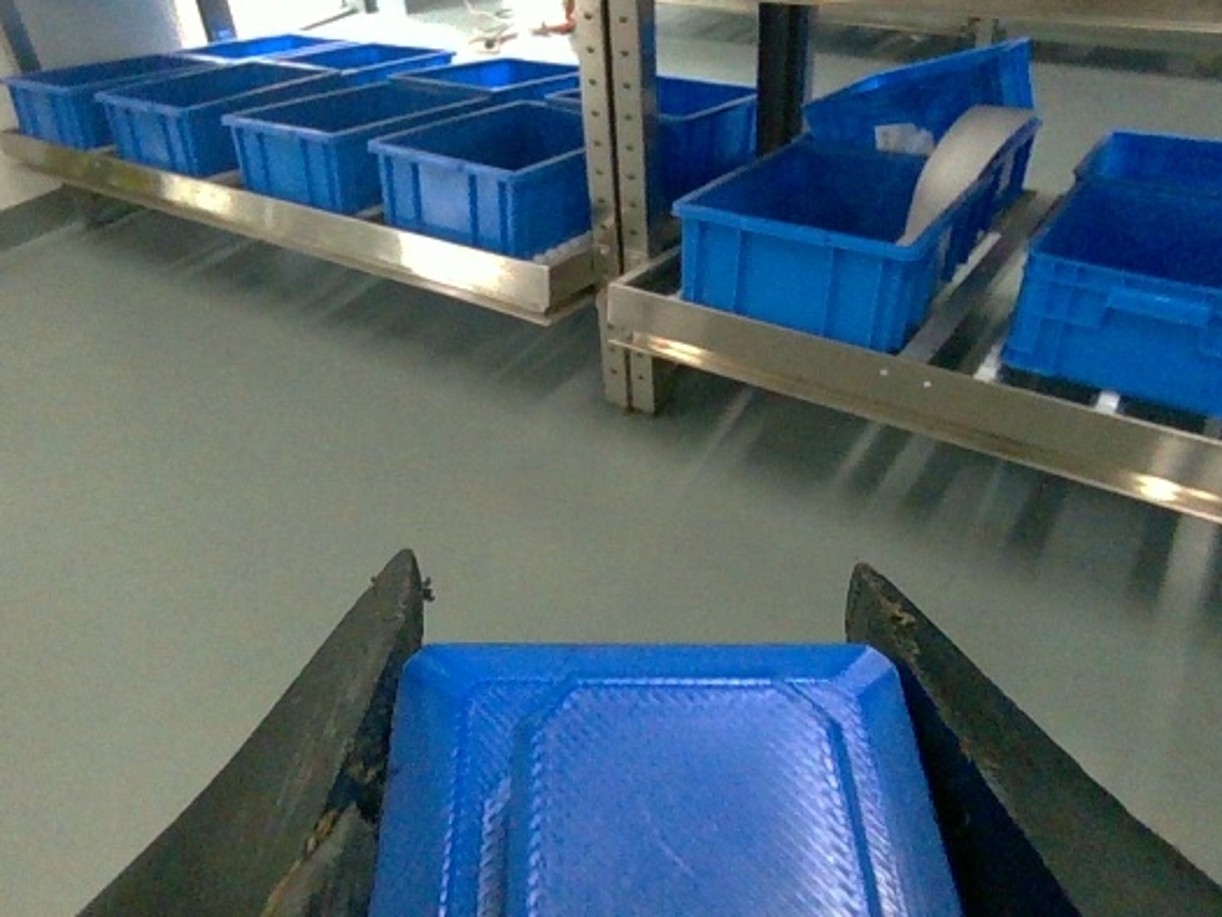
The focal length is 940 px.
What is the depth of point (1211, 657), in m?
1.246
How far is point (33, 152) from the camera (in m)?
2.449
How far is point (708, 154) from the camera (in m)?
1.987
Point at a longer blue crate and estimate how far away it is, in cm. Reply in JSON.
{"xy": [571, 778], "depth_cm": 6.8}
